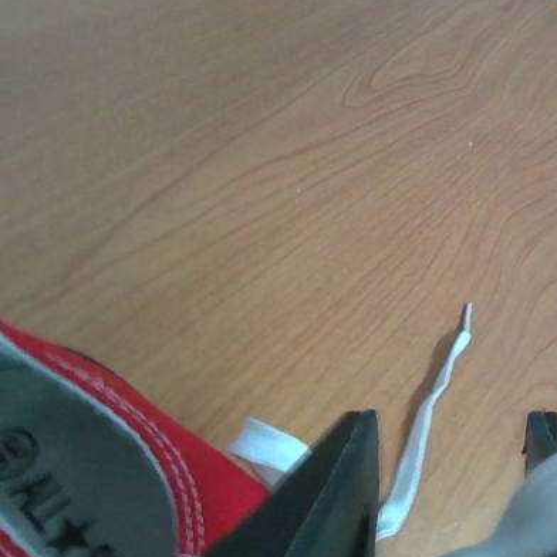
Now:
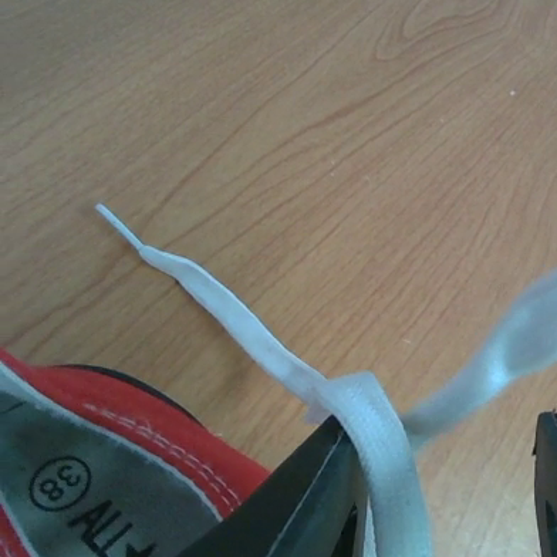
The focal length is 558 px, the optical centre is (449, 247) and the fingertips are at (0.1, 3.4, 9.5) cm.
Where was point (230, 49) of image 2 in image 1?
[210, 86]
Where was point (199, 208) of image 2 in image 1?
[167, 220]
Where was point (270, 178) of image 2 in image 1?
[238, 199]
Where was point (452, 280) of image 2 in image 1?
[405, 303]
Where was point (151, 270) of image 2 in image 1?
[115, 273]
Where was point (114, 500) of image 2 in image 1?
[57, 476]
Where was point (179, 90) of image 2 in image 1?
[159, 117]
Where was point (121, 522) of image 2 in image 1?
[61, 496]
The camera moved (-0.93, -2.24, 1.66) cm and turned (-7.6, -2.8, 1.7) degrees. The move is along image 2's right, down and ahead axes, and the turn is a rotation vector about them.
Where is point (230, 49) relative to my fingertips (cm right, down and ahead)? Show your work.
Match in image 1: (210, 86)
Lens distortion: small
Without the rotation = (210, 86) rotated by (7.6, 2.8, -1.7) degrees = (225, 13)
Shift in y = 13 - 49 = -36 px
Pixels from centre = 13 - 247 = -234 px
Depth = (focal length × move down - pixels from centre × move ahead) / shift = (558 × (-2.24) - (-234) × 1.66) / (-36) = (-1249.92 - (-388.44)) / (-36) = -861.48 / (-36) = 23.9 cm
Right of the camera = (x - centre x) × depth / focal length = (230 - 449) × 23.9 / 558 = -9.4 cm
Down from the camera = (y - centre y) × depth / focal length = (49 - 247) × 23.9 / 558 = -8.5 cm
From the fingertips = (right, down, depth) - fingertips = (-9.4, -8.5, 23.9) - (0.1, 3.4, 9.5) = (-9.5, -11.9, 14.4) cm
Would the fingertips close on that exact spot? no
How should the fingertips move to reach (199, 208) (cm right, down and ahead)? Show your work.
Match in image 1: (167, 220)
Lens distortion: small
Without the rotation = (167, 220) rotated by (7.6, 2.8, -1.7) degrees = (195, 154)
Shift in y = 154 - 208 = -54 px
Pixels from centre = 154 - 247 = -93 px
Depth = (focal length × move down - pixels from centre × move ahead) / shift = (558 × (-2.24) - (-93) × 1.66) / (-54) = (-1249.92 - (-154.38)) / (-54) = -1095.54 / (-54) = 20.3 cm
Right of the camera = (x - centre x) × depth / focal length = (199 - 449) × 20.3 / 558 = -9.1 cm
Down from the camera = (y - centre y) × depth / focal length = (208 - 247) × 20.3 / 558 = -1.4 cm
From the fingertips = (right, down, depth) - fingertips = (-9.1, -1.4, 20.3) - (0.1, 3.4, 9.5) = (-9.2, -4.8, 10.8) cm
Would the fingertips close on that exact spot? no
